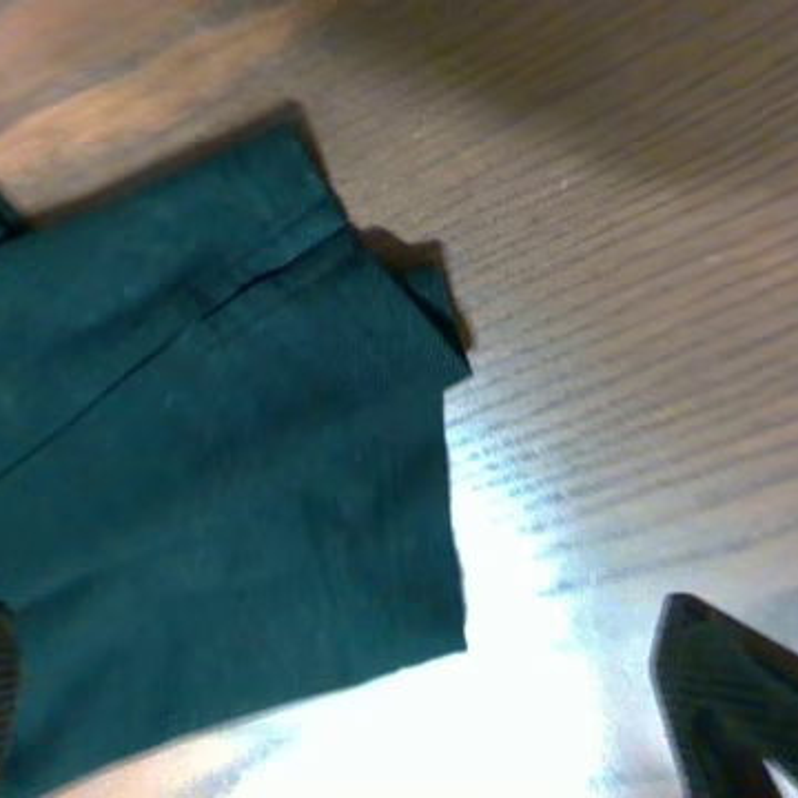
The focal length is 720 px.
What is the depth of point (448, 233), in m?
0.186
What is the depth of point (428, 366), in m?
0.194
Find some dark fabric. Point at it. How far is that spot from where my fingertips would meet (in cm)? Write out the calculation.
Where the fingertips would meet: pixel (328, 659), depth: about 9.5 cm
Dark fabric: pixel (107, 435), depth: about 21.2 cm
Forward = object depth - fingertip depth = 21.2 - 9.5 = 11.7 cm
Right of the fingertips: about -6.6 cm
Down from the fingertips: about -2.3 cm
Straight-line distance = sqrt(forward^2 + right^2 + down^2) = sqrt(11.7^2 + (-6.6)^2 + (-2.3)^2) = 13.6 cm
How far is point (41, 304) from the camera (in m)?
0.204
